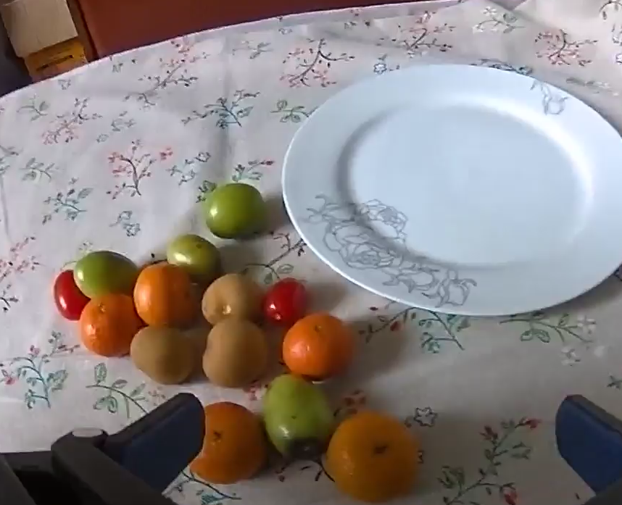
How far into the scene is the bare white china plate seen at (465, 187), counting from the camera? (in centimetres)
29.3 centimetres or so.
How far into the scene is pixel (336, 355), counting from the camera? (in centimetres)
22.0 centimetres or so.
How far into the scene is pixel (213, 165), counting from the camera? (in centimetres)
33.7 centimetres or so.
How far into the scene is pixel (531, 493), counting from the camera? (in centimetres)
18.4 centimetres or so.
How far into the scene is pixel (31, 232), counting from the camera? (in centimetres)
32.9 centimetres or so.
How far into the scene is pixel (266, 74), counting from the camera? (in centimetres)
39.7 centimetres or so.
